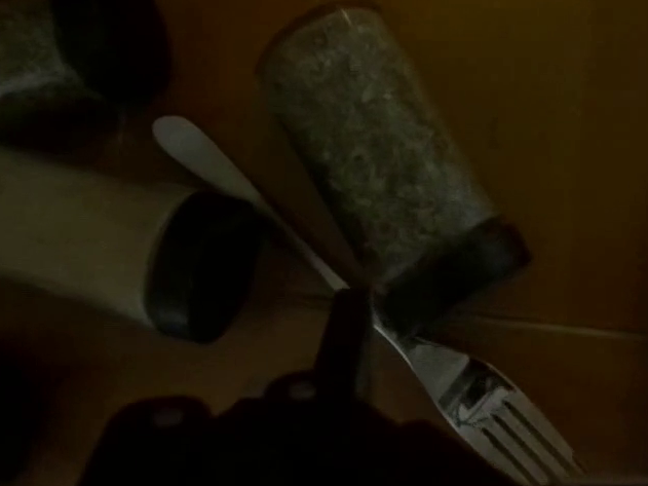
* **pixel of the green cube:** Not visible
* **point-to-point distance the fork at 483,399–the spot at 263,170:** 10.1 cm
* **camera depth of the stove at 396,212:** No stove in this image
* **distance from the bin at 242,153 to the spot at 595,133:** Not in this picture
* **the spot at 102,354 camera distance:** 26.3 cm
